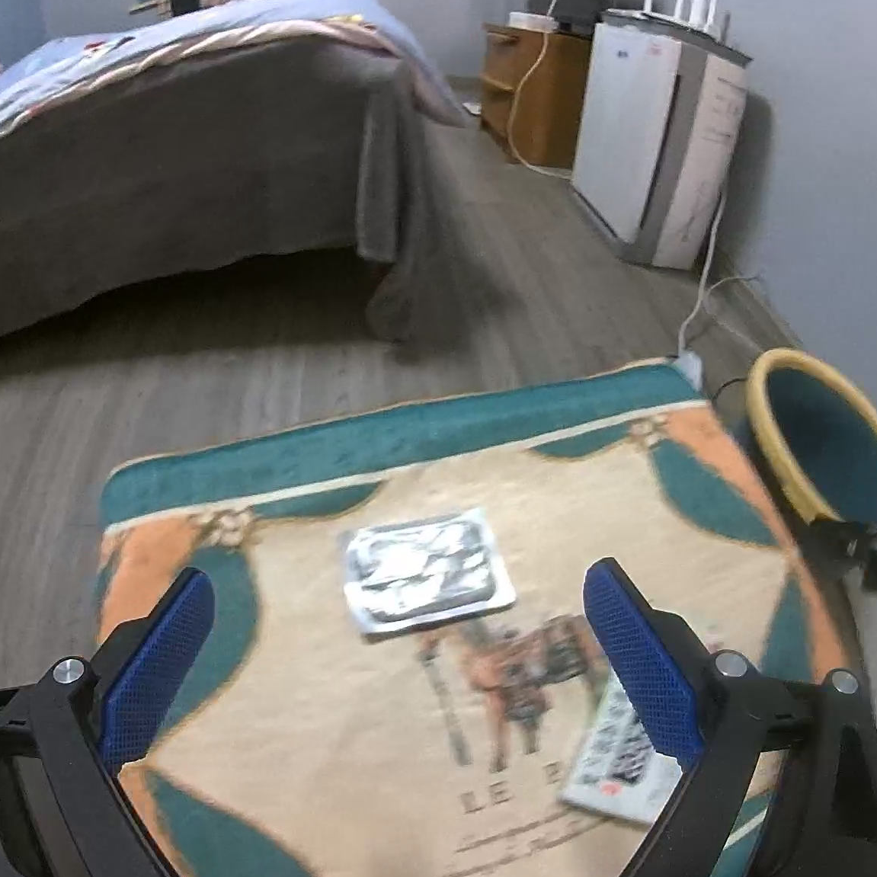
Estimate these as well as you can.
Measured along its longest side, the emptied foil blister pack at (432, 570) is about 100 mm.
The nearer to the camera, of the emptied foil blister pack at (432, 570) and the patterned rug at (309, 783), is the patterned rug.
The distance separating the emptied foil blister pack at (432, 570) and the patterned rug at (309, 783) is roughly 149 mm.
